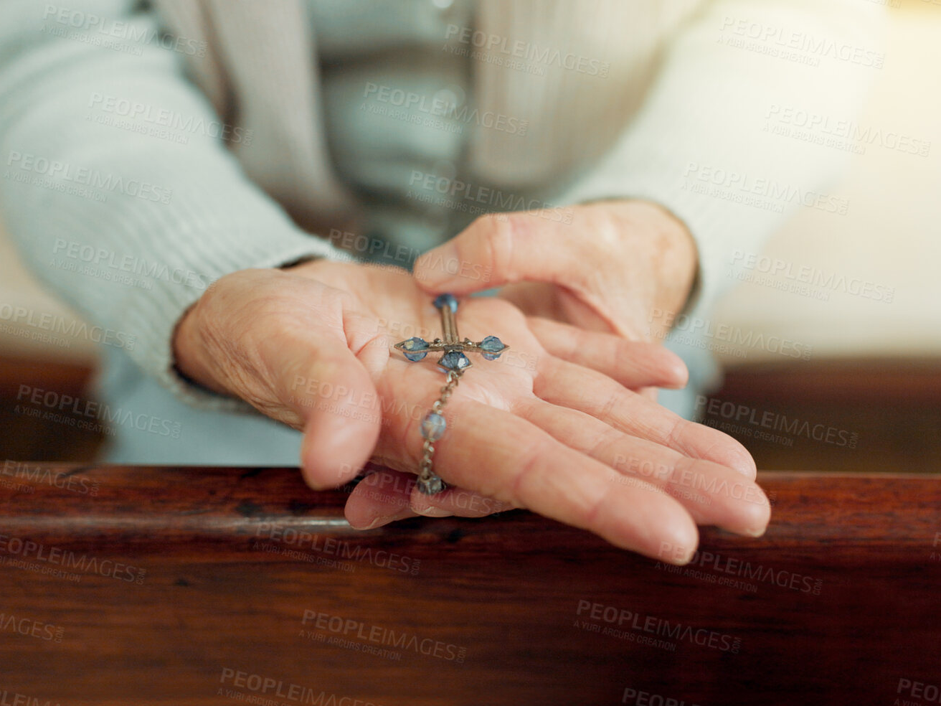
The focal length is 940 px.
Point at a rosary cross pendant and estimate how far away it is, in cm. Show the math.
Location: (454, 373)
Opposite edges: (423, 493), (457, 298)
Apparent span = √((457 − 423)² + (493 − 298)²) = 198 px
Real span ≈ 4.2 cm
Depth = focal length × real span ÷ apparent span = 940 × 4.2 ÷ 198 = 19.9 cm
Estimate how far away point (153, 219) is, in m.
0.237
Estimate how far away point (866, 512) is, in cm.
16.4
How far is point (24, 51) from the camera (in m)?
0.266
